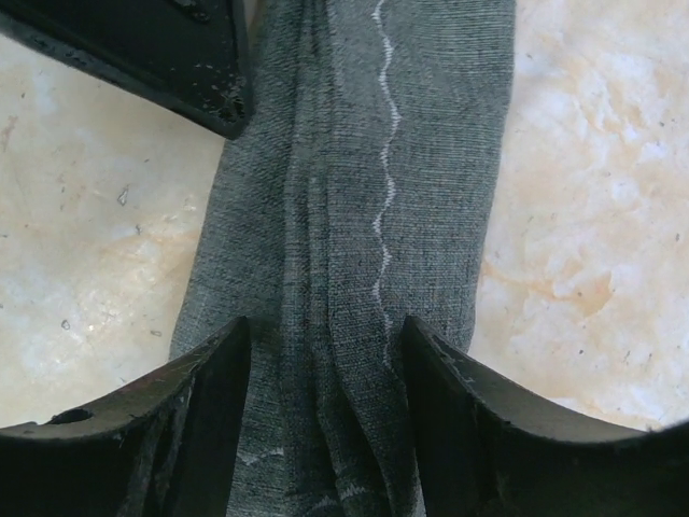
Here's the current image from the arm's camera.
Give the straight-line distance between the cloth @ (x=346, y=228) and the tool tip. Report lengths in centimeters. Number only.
3.2

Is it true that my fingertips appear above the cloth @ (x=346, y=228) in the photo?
no

